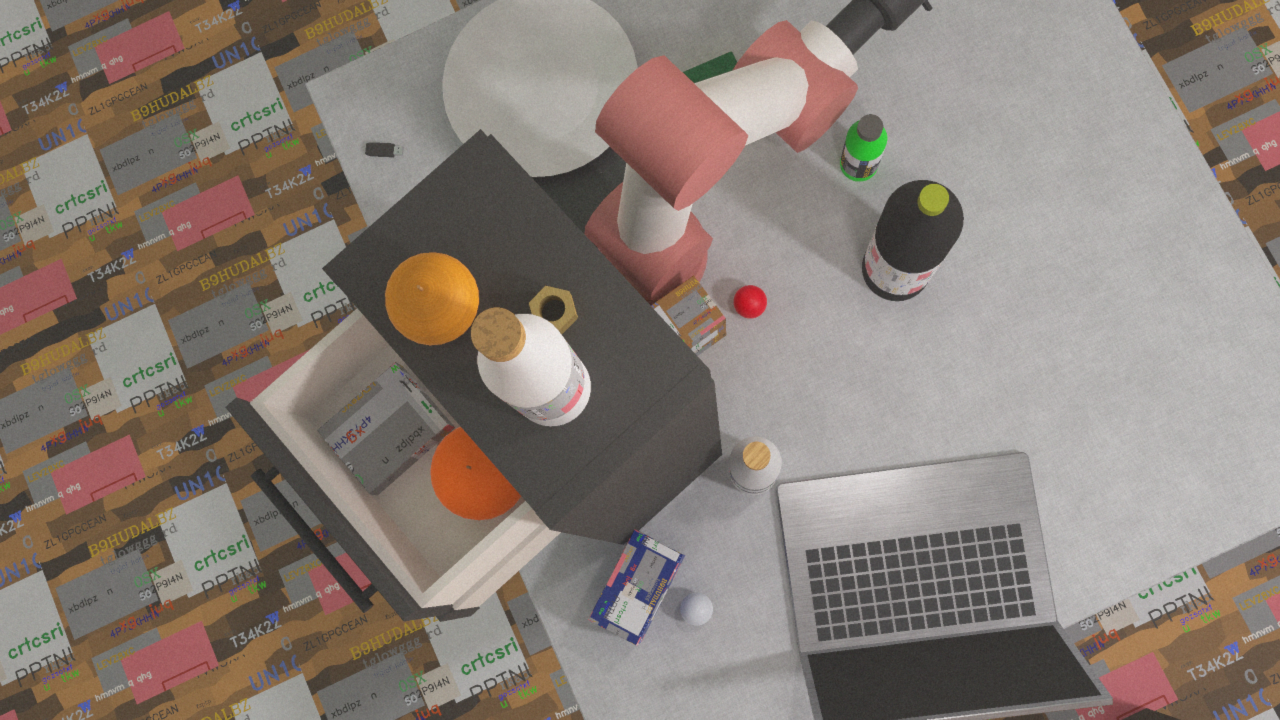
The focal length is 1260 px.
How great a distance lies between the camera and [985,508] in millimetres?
1546

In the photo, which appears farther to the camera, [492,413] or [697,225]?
[697,225]

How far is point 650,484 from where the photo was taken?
1.230 m

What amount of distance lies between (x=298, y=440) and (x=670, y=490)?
0.527m

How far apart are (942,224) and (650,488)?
16.63 inches

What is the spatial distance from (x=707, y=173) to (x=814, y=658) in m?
0.612

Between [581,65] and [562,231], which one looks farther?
[581,65]

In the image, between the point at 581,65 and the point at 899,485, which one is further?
the point at 581,65

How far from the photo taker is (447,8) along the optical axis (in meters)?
2.414

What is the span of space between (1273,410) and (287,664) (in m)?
1.634

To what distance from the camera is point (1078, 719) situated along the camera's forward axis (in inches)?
83.50

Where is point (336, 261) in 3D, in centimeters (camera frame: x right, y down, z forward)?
(-24.0, -7.8, 99.8)

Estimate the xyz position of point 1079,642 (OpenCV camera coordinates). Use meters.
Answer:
(0.747, 0.480, 2.141)

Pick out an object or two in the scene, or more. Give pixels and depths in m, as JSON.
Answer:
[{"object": "bottle", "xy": [863, 148], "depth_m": 1.528}, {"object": "box", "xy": [692, 315], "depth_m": 1.507}]

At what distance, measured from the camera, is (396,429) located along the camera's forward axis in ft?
3.613

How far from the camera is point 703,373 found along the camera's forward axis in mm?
962

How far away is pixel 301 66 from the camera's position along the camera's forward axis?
2.417 m

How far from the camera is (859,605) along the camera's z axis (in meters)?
1.538
